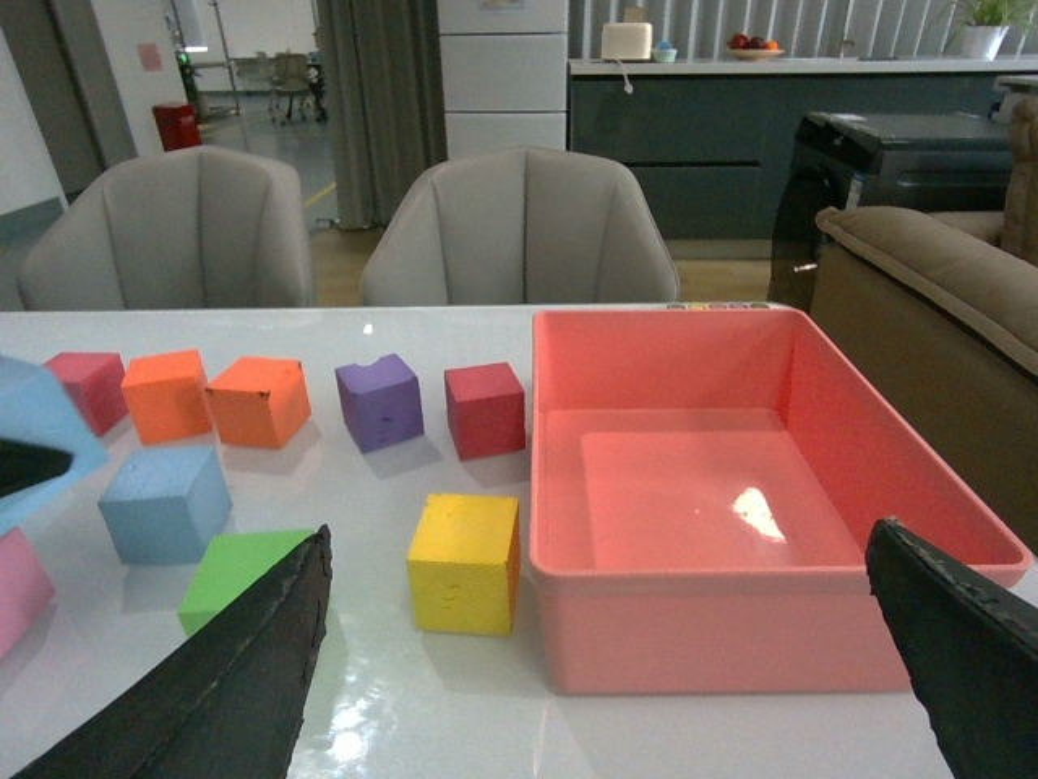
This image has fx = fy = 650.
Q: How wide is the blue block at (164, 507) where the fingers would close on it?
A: Approx. 3.7 inches
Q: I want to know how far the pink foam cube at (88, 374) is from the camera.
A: Approx. 23.3 inches
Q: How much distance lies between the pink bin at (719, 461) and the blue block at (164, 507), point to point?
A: Approx. 17.0 inches
